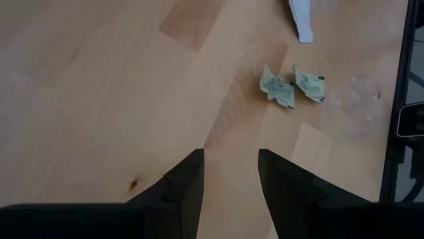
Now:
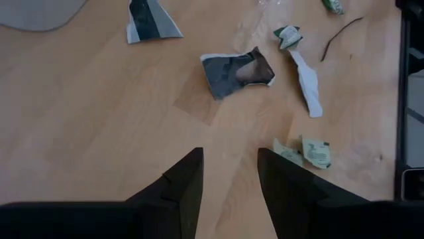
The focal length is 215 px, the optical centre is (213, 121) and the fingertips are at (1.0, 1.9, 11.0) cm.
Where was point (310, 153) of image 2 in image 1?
[303, 83]
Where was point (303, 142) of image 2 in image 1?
[296, 73]
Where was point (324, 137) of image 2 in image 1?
[318, 70]
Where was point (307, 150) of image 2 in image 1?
[300, 80]
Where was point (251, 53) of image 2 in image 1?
out of view
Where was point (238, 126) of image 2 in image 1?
[228, 54]
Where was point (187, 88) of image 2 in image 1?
[174, 13]
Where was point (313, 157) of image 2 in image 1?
[306, 88]
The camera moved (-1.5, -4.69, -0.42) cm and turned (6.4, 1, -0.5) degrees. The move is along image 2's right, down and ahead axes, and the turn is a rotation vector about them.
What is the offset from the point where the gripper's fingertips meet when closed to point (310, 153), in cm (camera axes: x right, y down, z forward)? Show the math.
Match in image 1: (303, 83)
Lens distortion: small
Without the rotation = (303, 83) rotated by (-6.4, -1, 0.5) degrees = (298, 108)
Shift in y = 108 - 153 = -45 px
Pixels from centre = 108 - 121 = -13 px
Depth = (focal length · move down - pixels from centre · move ahead) / shift = (215 · (-4.69) - (-13) · (-0.42)) / (-45) = (-1008.35 - 5.46) / (-45) = -1013.81 / (-45) = 22.5 cm
Right of the camera = (x - centre x) · depth / focal length = (310 - 213) · 22.5 / 215 = 10.2 cm
Down from the camera = (y - centre y) · depth / focal length = (153 - 121) · 22.5 / 215 = 3.3 cm
Offset = (right, down, depth) - fingertips = (10.2, 3.3, 22.5) - (1.0, 1.9, 11.0) = (9.2, 1.4, 11.5) cm
Would closing now pinch that exact spot? no
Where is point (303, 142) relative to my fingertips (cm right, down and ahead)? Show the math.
Match in image 1: (296, 73)
Lens distortion: small
Without the rotation = (296, 73) rotated by (-6.4, -1, 0.5) degrees = (291, 99)
Shift in y = 99 - 142 = -43 px
Pixels from centre = 99 - 121 = -22 px
Depth = (focal length · move down - pixels from centre · move ahead) / shift = (215 · (-4.69) - (-22) · (-0.42)) / (-43) = (-1008.35 - 9.24) / (-43) = -1017.59 / (-43) = 23.7 cm
Right of the camera = (x - centre x) · depth / focal length = (303 - 213) · 23.7 / 215 = 9.9 cm
Down from the camera = (y - centre y) · depth / focal length = (142 - 121) · 23.7 / 215 = 2.3 cm
Offset = (right, down, depth) - fingertips = (9.9, 2.3, 23.7) - (1.0, 1.9, 11.0) = (8.9, 0.4, 12.7) cm
Would closing now pinch that exact spot? no
